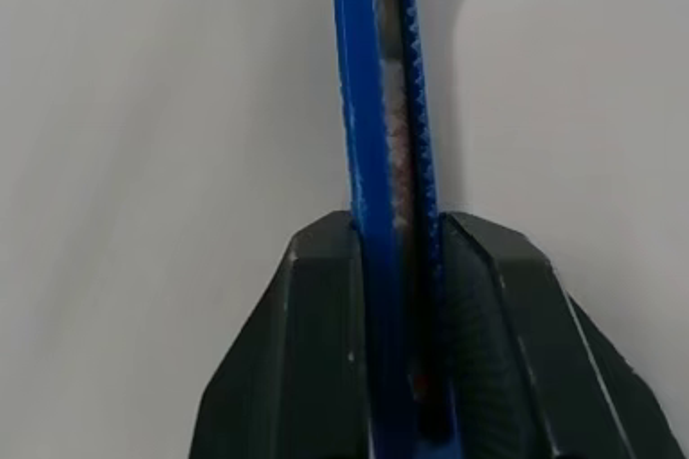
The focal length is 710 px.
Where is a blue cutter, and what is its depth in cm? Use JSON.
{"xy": [378, 65], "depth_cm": 9.6}
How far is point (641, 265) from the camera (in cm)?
10.0
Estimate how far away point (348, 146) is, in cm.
9.6
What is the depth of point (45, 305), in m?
0.105
